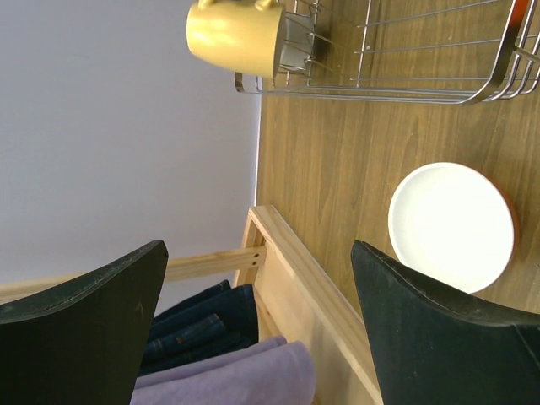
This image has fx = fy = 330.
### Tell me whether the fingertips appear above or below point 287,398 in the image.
In the image, the fingertips are above point 287,398.

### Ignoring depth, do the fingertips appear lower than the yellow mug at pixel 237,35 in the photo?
Yes.

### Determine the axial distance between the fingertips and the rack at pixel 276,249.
To be level with the rack at pixel 276,249, the gripper must still advance 0.230 meters.

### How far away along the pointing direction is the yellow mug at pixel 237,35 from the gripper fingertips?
Along where the gripper points, the separation between its tips and the yellow mug at pixel 237,35 is 0.289 meters.

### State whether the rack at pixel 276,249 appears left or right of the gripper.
The rack at pixel 276,249 is positioned to the gripper's right.

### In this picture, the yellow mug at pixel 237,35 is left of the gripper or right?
To bring the tool in line with the yellow mug at pixel 237,35, nudge it left.

